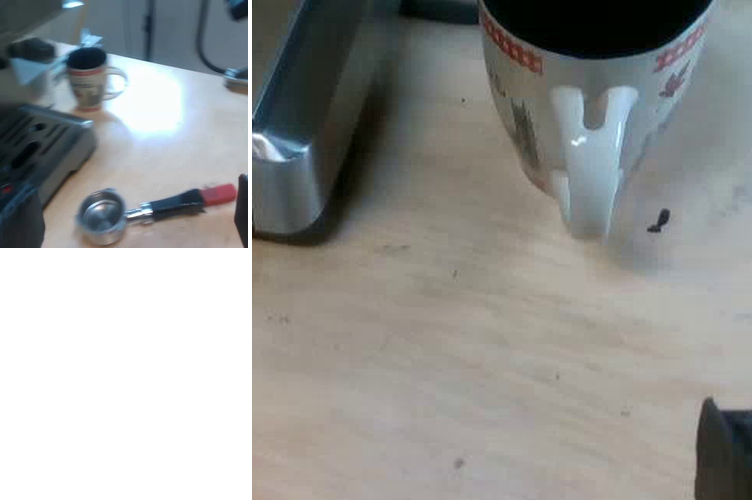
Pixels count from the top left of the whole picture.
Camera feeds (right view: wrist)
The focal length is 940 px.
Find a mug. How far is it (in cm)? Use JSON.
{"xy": [598, 57], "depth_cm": 29.8}
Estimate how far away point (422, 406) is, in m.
0.355
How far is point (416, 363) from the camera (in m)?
0.363
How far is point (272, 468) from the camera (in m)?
0.347
